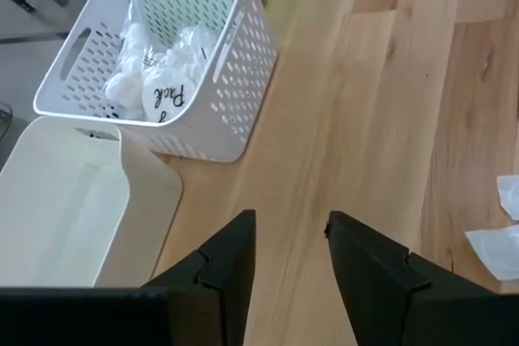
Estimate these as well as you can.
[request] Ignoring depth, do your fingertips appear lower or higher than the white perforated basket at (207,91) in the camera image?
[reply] lower
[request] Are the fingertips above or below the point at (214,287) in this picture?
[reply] above
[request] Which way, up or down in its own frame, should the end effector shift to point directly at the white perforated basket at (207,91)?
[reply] up
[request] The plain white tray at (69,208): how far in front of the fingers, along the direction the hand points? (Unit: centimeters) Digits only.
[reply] 19.0
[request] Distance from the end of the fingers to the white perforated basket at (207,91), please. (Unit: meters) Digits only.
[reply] 0.126
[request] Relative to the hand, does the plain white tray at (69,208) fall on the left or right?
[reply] left
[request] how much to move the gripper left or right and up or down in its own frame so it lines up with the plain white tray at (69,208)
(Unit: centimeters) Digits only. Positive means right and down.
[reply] -21.1, 8.4
